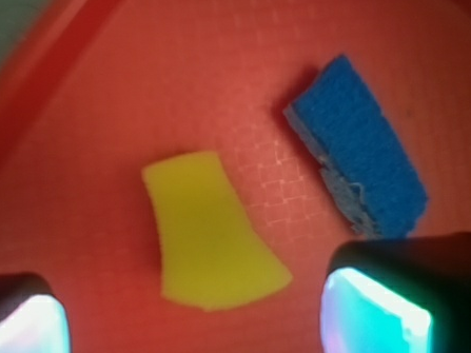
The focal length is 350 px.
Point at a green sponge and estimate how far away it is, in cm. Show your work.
Location: (208, 233)
Edges: (186, 153), (233, 307)
Size in pixels = √((233 − 186)² + (307 − 153)²) = 161 px
Real size ≈ 5.1 cm
Distance from the camera = focal length × real size / size in pixels = 350 × 5.1 / 161 = 11.1 cm
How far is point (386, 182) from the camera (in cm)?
12.4
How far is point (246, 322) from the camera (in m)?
0.140
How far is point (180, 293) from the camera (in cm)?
11.0
